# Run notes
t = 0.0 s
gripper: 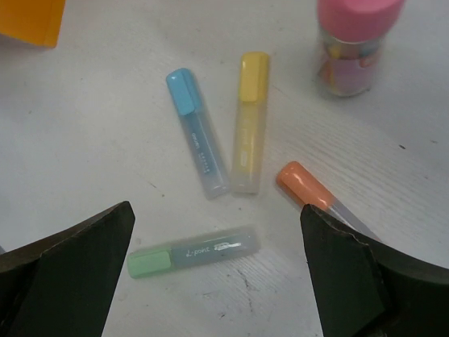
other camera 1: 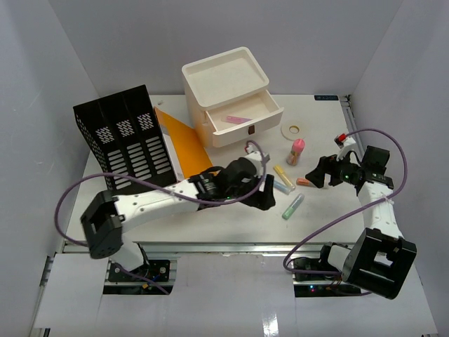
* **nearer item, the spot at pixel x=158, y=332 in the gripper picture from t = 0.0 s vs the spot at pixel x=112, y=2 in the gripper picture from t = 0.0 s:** the spot at pixel x=158, y=332 in the gripper picture from t = 0.0 s
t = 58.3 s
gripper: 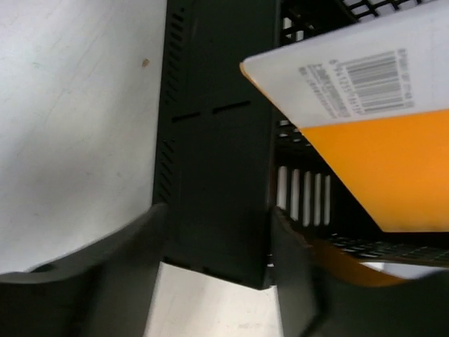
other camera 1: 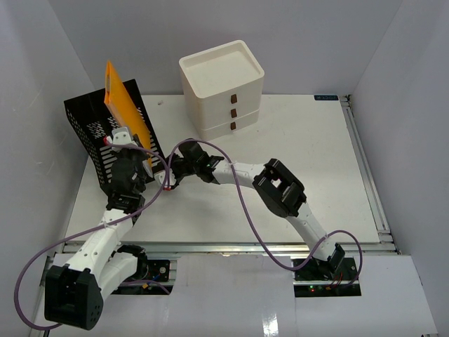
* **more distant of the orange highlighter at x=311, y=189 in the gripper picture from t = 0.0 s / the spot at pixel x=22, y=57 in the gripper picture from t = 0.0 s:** the spot at pixel x=22, y=57 in the gripper picture from t = 0.0 s
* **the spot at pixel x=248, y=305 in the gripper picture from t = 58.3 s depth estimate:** 10.1 inches
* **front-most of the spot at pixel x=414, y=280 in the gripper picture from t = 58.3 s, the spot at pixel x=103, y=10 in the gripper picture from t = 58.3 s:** the spot at pixel x=414, y=280 in the gripper picture from t = 58.3 s
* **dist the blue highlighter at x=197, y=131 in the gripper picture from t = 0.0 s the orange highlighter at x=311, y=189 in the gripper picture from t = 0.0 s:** 4.1 inches
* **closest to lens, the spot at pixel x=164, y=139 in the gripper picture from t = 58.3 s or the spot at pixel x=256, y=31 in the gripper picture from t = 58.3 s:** the spot at pixel x=256, y=31 in the gripper picture from t = 58.3 s
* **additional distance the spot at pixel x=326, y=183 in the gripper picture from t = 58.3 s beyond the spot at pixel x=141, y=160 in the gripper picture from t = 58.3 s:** 5.3 inches
